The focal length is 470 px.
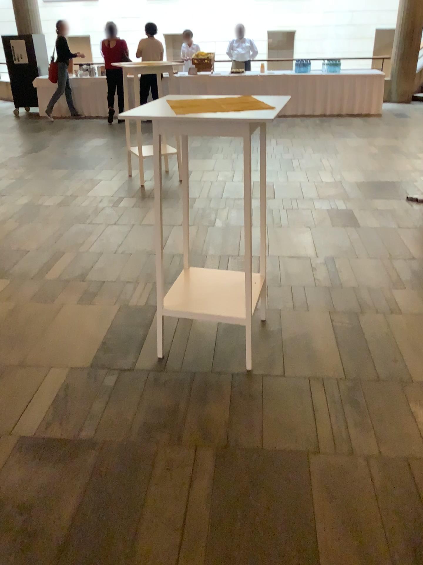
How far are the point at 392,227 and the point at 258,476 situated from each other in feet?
9.15

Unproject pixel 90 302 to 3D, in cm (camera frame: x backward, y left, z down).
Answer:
(-290, 76, 13)

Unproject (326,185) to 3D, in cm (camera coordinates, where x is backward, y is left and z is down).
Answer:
(-494, -120, -100)

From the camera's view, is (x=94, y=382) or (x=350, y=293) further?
(x=350, y=293)

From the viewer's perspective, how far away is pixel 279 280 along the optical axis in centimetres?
311

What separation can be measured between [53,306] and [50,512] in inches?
57.3

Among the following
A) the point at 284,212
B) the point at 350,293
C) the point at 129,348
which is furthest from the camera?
the point at 284,212

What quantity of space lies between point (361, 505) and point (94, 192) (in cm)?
404

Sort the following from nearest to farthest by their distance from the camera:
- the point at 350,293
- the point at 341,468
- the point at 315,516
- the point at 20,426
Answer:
the point at 315,516, the point at 341,468, the point at 20,426, the point at 350,293

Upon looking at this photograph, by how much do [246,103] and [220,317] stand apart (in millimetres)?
956

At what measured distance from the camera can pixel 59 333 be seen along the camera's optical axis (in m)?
2.61

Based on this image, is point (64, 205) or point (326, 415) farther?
point (64, 205)

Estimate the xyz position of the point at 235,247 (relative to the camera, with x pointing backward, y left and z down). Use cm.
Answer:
(-360, -18, -26)

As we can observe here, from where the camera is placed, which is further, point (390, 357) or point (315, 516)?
point (390, 357)

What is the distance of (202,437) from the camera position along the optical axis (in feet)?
6.31

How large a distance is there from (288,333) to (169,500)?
118 cm

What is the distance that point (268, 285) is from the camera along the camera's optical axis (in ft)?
9.99

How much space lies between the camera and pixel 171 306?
91.0 inches

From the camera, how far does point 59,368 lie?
7.70 feet

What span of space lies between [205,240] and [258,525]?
255cm

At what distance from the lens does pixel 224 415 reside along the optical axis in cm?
204

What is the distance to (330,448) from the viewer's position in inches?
73.3

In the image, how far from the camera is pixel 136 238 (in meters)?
3.75
